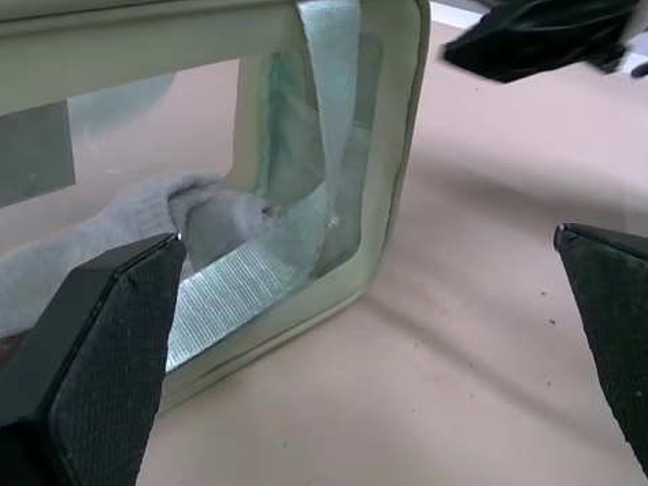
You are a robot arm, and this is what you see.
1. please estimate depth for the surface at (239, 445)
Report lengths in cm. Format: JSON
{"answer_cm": 20.1}
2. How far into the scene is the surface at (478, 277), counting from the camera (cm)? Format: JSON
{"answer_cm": 28.9}
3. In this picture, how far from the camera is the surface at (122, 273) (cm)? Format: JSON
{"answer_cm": 7.8}
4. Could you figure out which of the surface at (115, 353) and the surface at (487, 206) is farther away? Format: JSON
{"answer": "surface at (487, 206)"}
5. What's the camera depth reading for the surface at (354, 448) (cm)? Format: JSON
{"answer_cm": 20.6}
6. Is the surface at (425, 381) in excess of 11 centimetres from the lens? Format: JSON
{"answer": true}
